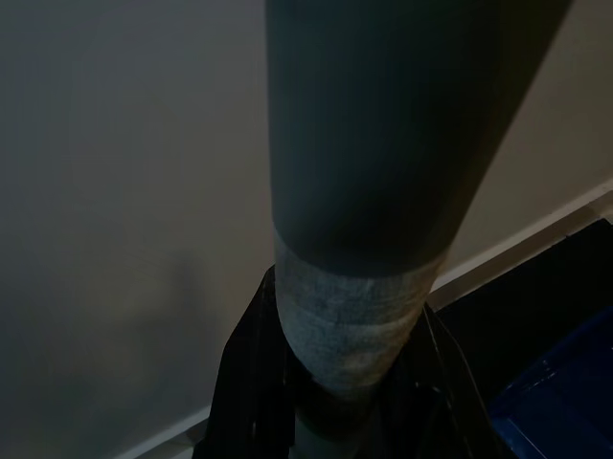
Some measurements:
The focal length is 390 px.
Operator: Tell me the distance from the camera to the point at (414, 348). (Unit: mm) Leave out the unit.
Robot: 65
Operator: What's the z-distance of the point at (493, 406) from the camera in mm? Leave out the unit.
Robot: 580
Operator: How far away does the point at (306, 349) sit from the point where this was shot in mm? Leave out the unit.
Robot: 63
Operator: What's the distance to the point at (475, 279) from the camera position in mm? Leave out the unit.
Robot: 655
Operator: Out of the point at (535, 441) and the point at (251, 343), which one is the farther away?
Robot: point at (535, 441)
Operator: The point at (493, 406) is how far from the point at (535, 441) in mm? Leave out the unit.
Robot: 64
